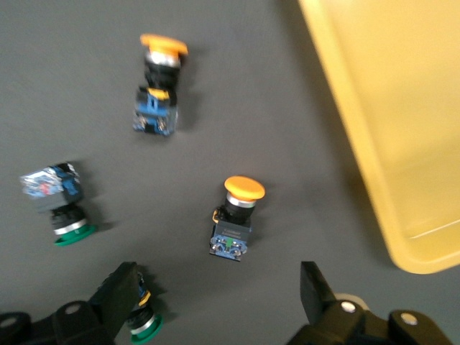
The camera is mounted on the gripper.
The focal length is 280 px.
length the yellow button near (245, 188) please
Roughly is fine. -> Around 4 cm.
